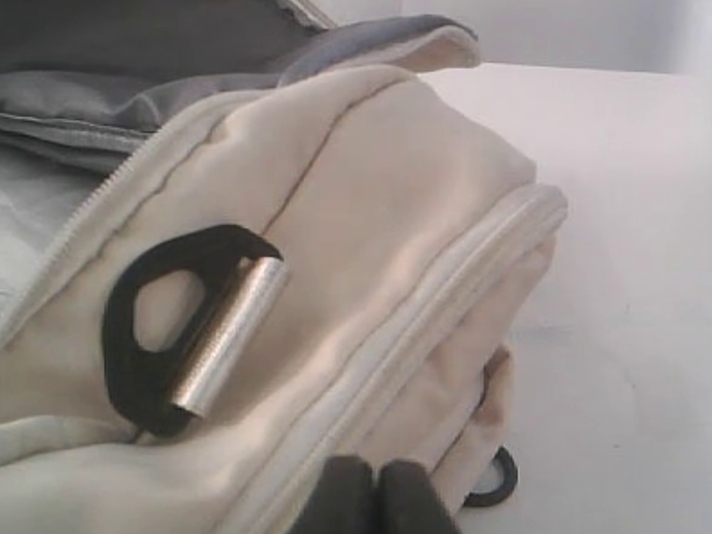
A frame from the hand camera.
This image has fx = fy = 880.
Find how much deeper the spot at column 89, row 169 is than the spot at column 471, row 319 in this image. About 14.0 cm.
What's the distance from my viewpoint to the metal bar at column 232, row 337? About 18.9 cm.
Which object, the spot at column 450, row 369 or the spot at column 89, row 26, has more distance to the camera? The spot at column 89, row 26.
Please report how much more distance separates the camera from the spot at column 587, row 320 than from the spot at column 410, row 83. About 18.0 cm.
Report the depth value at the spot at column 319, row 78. About 23.7 cm.
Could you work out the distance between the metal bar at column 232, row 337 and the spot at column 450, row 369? About 5.2 cm.
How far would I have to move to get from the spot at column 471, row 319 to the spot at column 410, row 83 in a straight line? About 7.2 cm.
